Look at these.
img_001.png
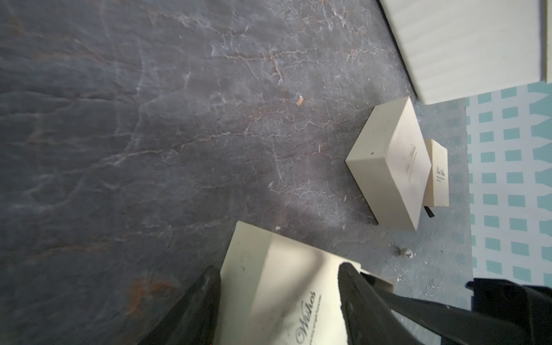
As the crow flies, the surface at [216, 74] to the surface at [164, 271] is 0.097 m.
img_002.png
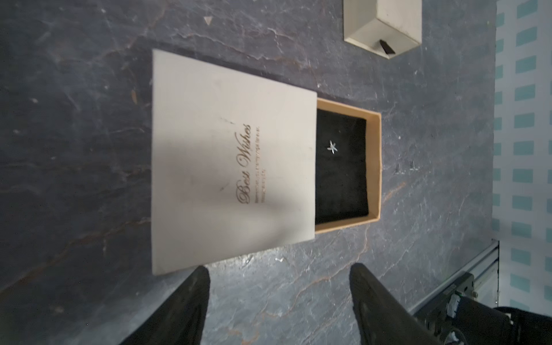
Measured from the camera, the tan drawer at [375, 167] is 0.193 m away.
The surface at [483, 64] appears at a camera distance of 0.418 m.
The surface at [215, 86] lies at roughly 0.097 m from the camera.
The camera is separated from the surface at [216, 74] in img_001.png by 0.109 m.
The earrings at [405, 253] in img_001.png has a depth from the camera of 0.244 m.
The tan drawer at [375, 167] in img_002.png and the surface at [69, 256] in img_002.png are 0.227 m apart.
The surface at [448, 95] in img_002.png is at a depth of 0.322 m.
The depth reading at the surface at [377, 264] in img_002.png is 0.224 m.
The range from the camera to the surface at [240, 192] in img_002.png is 0.103 m.
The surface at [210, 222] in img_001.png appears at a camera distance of 0.102 m.
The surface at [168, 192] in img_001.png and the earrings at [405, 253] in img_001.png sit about 0.278 m from each other.
